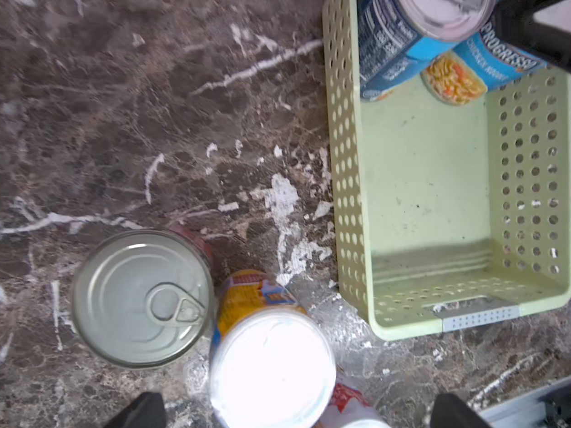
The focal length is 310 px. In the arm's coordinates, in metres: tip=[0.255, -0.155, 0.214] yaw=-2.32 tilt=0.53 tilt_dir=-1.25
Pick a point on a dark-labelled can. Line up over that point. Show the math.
Dark-labelled can: pixel (141, 294)
Where the gripper would land: (264, 342)
Error right in the picture ≈ -0.064 m
Error up in the picture ≈ 0.020 m
Picture right, in the arm's axes = (cos(yaw), sin(yaw)) = (cos(-2.32), sin(-2.32)) = (-0.681, -0.732)
Picture up, in the arm's axes = (-sin(yaw), cos(yaw)) = (0.732, -0.681)
Move = error right × picture right + error up × picture up = -0.064 × (-0.681, -0.732) + 0.020 × (0.732, -0.681) = (0.058, 0.033) m
Target = tip + move = (0.255, -0.155) + (0.058, 0.033) = (0.313, -0.122) m
Length of the move = √(0.058² + 0.033²) = 0.067 m
Lined up before moving (within 0.02 m)? 0.067 ≥ 0.02, so no
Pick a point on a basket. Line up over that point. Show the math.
Basket: pixel (454, 182)
Where the gripper would land: (264, 342)
Error right in the picture ≈ 0.234 m
Error up in the picture ≈ 0.102 m
Picture right, in the arm's axes = (cos(yaw), sin(yaw)) = (cos(-2.32), sin(-2.32)) = (-0.681, -0.732)
Picture up, in the arm's axes = (-sin(yaw), cos(yaw)) = (0.732, -0.681)
Move = error right × picture right + error up × picture up = 0.234 × (-0.681, -0.732) + 0.102 × (0.732, -0.681) = (-0.085, -0.241) m
Target = tip + move = (0.255, -0.155) + (-0.085, -0.241) = (0.170, -0.396) m
Length of the move = √((-0.085)² + (-0.241)²) = 0.256 m
Lined up before moving (within 0.02 m)? 0.256 ≥ 0.02, so no
